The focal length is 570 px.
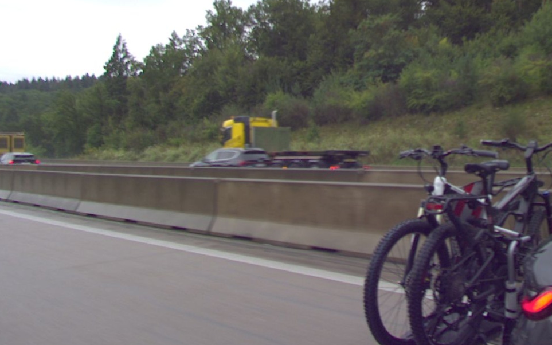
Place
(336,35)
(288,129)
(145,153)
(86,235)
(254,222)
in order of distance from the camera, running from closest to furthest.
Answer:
(254,222), (86,235), (288,129), (145,153), (336,35)

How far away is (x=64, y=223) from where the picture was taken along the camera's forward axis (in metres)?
14.1

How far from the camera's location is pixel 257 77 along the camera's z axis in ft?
252

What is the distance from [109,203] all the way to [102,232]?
216 centimetres

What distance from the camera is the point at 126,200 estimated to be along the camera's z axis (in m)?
13.6

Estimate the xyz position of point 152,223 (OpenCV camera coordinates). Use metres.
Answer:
(-2.50, 1.02, 12.36)

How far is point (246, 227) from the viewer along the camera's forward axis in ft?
32.9

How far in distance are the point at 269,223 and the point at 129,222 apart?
15.1ft

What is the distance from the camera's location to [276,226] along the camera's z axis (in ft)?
31.3

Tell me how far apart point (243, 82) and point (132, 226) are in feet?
211

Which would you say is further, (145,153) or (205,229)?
(145,153)

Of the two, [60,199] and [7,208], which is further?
[7,208]

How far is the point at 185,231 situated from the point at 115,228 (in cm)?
239

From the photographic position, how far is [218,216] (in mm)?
10738

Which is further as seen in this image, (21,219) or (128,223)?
(21,219)

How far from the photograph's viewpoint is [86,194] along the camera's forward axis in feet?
49.7

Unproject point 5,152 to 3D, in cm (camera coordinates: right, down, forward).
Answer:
(-3038, -241, 7012)

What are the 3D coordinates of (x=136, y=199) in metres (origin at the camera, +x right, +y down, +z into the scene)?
(-3.00, 0.57, 13.16)

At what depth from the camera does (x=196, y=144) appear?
61.2m

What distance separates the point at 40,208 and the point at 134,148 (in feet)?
170

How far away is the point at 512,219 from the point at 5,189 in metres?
20.6

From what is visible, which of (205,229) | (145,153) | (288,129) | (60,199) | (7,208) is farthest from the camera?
(145,153)

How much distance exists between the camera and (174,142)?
61.8 metres
